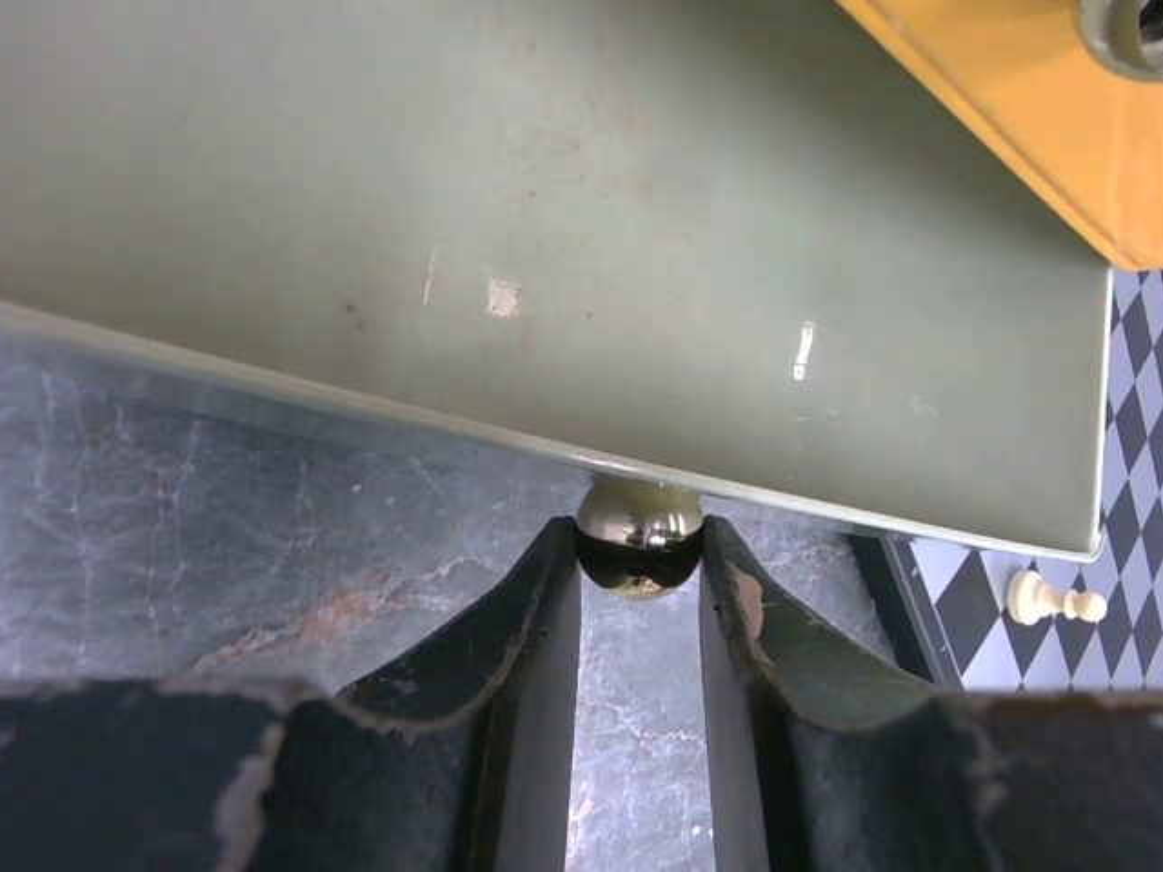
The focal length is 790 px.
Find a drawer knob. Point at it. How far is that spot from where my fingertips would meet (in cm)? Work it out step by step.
Where the fingertips would meet: at (639, 537), depth ≈ 14.9 cm
Drawer knob: at (638, 531), depth ≈ 12.8 cm
Ahead = object depth - fingertip depth = 12.8 - 14.9 = -2.1 cm
Right of the fingertips ≈ 0.0 cm
Down from the fingertips ≈ -0.4 cm
Straight-line distance = √(ahead² + right² + down²) = √((-2.1)² + 0.0² + (-0.4)²) = 2.1 cm
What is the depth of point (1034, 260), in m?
0.189
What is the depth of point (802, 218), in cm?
20.2
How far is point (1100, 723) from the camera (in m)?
0.033
